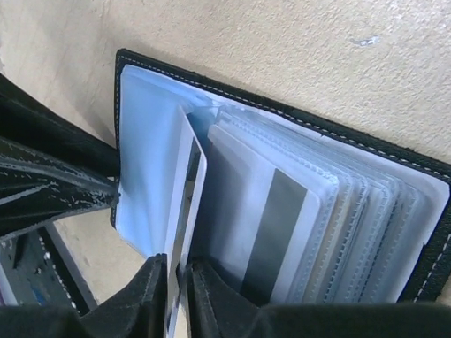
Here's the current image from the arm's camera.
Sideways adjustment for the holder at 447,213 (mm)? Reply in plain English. The left-right offset of the holder at 447,213 with respect to the end effector is 68 millimeters right.
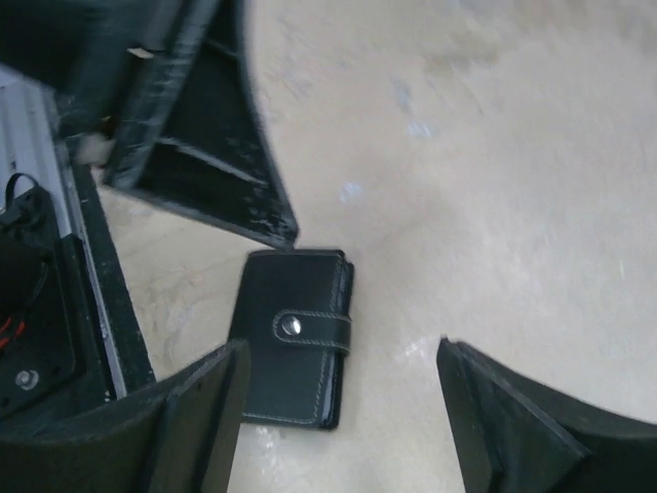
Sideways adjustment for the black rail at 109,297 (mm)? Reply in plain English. The left-right offset of the black rail at 109,297 with respect to the end effector is 183 millimeters left.
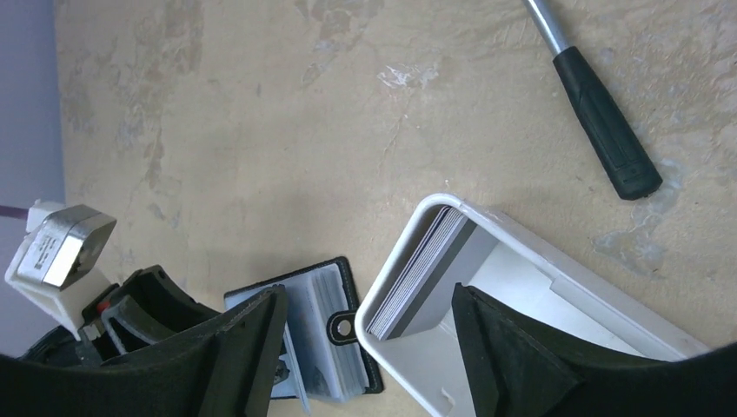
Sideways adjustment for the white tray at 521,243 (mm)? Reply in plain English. The left-right offset of the white tray at 521,243 with respect to the end effector is 64 millimeters right.
